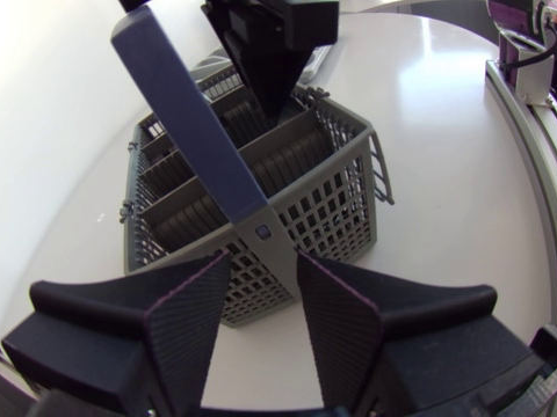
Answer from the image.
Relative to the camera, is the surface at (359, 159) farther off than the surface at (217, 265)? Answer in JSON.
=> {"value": true}
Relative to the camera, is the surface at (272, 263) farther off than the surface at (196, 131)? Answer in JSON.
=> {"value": true}
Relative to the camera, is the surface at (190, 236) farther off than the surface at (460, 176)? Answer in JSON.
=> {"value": false}
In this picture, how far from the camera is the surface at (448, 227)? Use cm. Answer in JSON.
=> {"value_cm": 19}
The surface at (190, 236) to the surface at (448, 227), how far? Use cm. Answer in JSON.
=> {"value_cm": 21}
